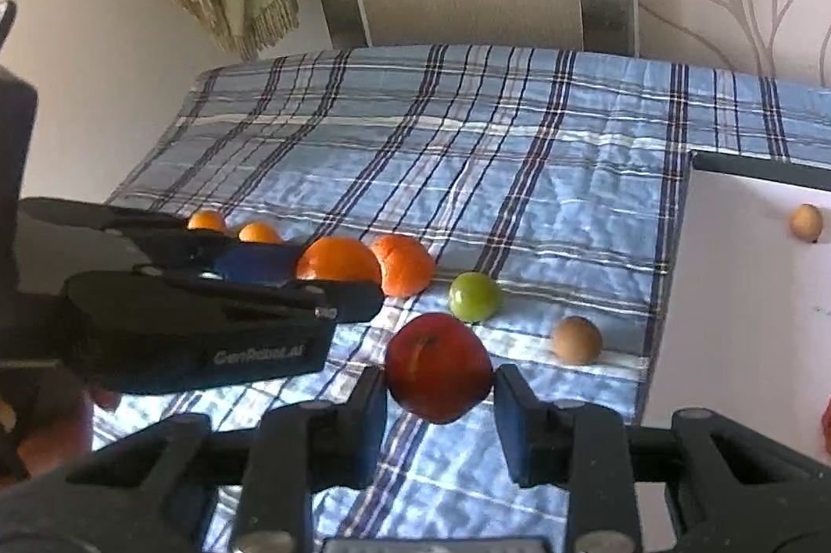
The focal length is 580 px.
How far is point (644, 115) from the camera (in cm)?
46.5
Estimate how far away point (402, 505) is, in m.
0.229
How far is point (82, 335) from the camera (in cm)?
12.7
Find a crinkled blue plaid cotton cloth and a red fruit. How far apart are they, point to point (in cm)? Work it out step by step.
Crinkled blue plaid cotton cloth: at (537, 168), depth ≈ 42.8 cm
Red fruit: at (437, 365), depth ≈ 13.4 cm
Difference across the image ≈ 11.1 cm
Depth difference = 42.8 − 13.4 = 29.4 cm
Distance = √(difference across the image² + depth difference²) = √(11.1² + 29.4²) = 31.4 cm
